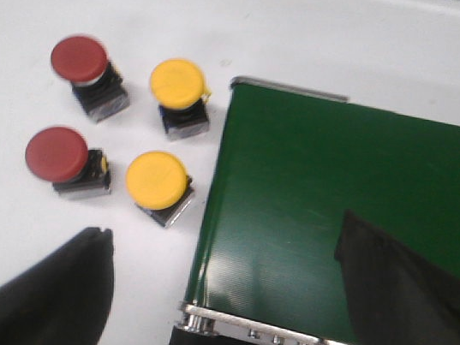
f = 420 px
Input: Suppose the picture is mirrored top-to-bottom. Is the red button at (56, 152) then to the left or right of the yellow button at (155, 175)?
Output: Left
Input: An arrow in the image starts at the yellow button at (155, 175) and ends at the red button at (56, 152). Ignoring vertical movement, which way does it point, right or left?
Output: Left
